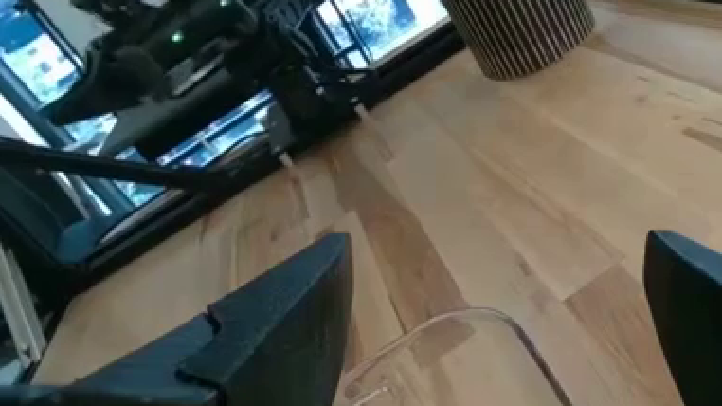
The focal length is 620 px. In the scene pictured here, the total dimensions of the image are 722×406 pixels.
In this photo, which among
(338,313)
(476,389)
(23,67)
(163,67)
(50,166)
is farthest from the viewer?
(23,67)

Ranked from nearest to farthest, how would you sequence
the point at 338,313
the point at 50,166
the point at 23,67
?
the point at 338,313, the point at 50,166, the point at 23,67

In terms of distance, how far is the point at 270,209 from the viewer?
67.2cm

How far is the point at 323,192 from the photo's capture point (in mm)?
630

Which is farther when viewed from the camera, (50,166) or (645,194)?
(50,166)

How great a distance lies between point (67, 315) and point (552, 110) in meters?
0.594

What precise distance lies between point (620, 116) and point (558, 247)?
0.136 metres

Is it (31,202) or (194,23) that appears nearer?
(194,23)

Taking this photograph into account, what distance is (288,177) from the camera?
2.359ft

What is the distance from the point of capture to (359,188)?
592 millimetres

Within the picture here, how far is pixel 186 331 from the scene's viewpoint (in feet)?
0.237

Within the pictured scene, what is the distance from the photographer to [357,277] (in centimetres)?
47.0

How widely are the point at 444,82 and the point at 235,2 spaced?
0.791ft

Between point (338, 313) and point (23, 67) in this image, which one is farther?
point (23, 67)

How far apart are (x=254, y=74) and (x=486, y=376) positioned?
0.500 m

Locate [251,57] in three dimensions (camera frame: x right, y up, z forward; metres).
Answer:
(-0.122, 0.164, 0.702)

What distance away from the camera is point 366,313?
42.5 cm

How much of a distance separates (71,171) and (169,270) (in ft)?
0.551

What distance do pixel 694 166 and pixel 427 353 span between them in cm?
19.7

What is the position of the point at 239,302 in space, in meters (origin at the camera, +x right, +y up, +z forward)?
(-0.014, -0.012, 0.079)

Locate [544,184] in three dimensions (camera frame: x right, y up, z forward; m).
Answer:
(0.131, 0.013, 0.424)

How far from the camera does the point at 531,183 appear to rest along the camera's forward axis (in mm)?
436

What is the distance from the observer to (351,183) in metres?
0.613
